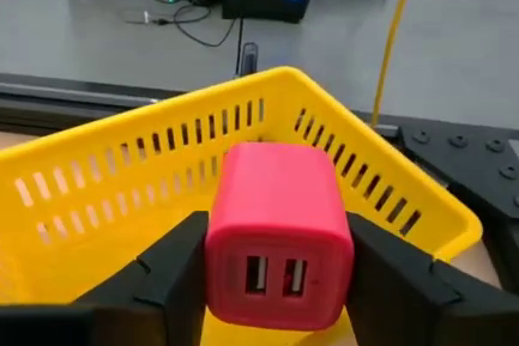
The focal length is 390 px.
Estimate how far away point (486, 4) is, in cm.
265.2
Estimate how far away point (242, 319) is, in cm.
8.9
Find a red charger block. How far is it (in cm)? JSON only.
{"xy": [275, 236], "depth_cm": 8.0}
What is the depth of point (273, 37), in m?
2.139
